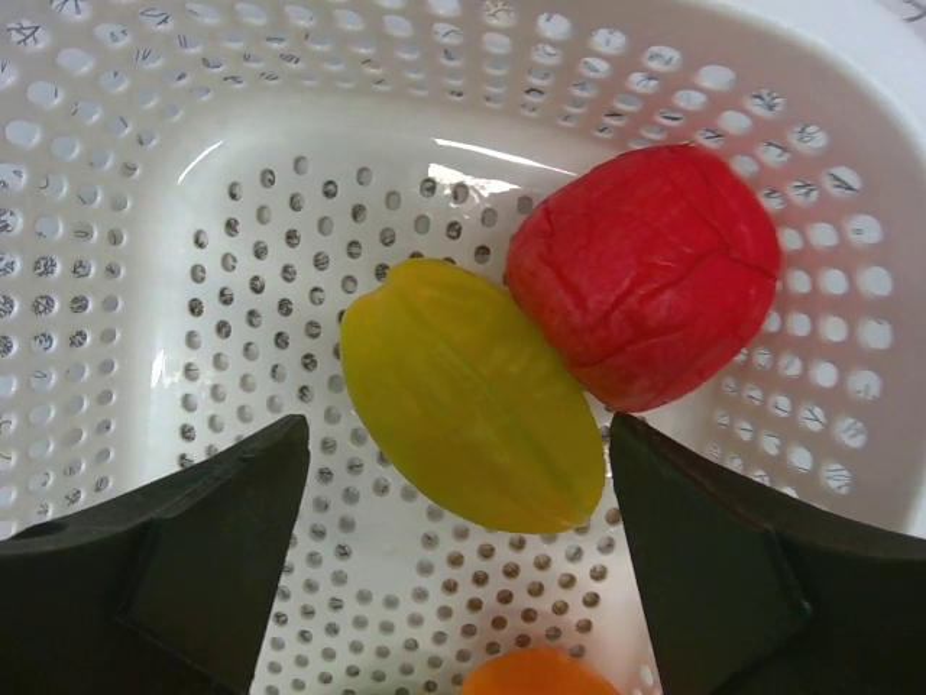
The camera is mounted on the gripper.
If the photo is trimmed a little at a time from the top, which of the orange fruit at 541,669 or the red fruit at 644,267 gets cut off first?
the red fruit
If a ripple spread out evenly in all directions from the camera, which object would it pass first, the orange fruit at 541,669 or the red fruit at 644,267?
the red fruit
